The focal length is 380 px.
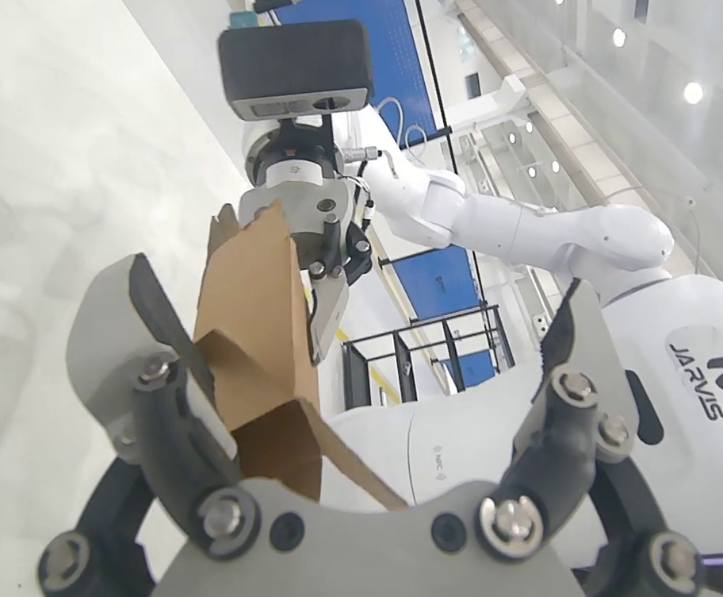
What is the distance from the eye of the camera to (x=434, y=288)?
488.3 cm

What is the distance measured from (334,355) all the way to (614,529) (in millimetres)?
2595

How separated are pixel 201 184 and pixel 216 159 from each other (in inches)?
3.05

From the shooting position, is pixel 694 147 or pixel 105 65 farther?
pixel 694 147

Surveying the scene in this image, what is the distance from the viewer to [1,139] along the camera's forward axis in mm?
280

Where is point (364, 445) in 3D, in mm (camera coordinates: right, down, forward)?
(4, 203, 542)

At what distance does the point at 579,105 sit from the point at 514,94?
929mm

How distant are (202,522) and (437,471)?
45.2 centimetres

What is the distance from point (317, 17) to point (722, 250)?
15.263 ft

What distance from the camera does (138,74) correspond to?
45.3 cm

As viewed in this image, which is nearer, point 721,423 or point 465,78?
point 721,423

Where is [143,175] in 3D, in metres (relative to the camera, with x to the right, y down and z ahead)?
(-0.255, -0.144, 0.435)

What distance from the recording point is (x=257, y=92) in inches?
6.18

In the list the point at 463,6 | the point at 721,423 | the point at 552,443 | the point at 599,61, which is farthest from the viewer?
the point at 463,6

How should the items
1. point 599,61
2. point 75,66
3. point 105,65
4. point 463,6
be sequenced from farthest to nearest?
point 463,6, point 599,61, point 105,65, point 75,66

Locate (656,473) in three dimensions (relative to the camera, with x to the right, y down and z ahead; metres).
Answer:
(0.255, 0.152, 0.320)

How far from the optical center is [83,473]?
300mm

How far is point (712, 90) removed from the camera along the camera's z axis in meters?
3.214

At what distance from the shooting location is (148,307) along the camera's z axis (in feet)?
0.303

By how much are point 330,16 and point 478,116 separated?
11.594 ft

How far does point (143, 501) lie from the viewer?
0.081 meters

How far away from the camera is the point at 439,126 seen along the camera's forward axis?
11.046ft

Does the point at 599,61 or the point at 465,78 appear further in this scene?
the point at 465,78
